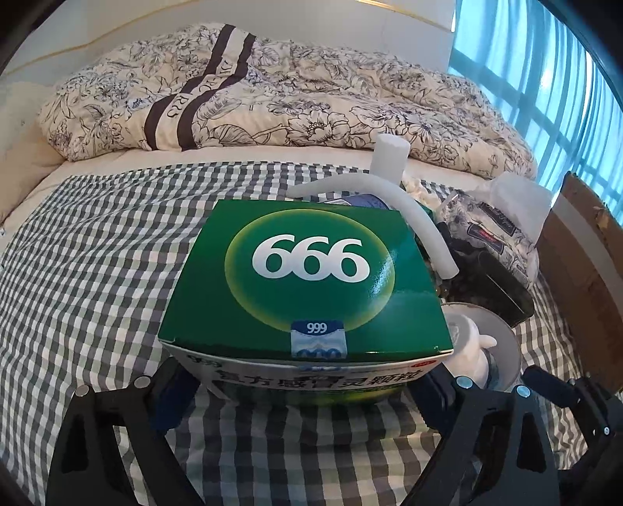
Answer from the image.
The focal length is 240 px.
Pixel (233, 448) appears at a camera distance of 10.0 cm.
Pixel (286, 133) appears at a camera distance of 37.7 cm.
Pixel (358, 369) appears at a camera distance of 6.2 cm.
Pixel (404, 298) appears at a camera distance of 7.3 cm.
Pixel (486, 135) appears at a camera distance of 40.2 cm.
